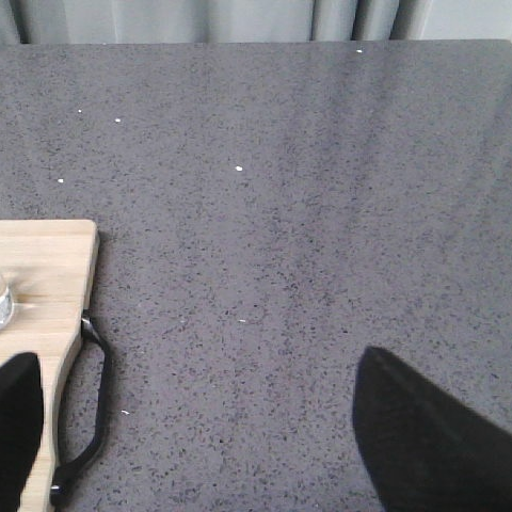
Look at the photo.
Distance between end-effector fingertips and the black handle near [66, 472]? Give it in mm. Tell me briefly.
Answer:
Straight-line range from the fingertips to the black handle near [66, 472]: 180 mm.
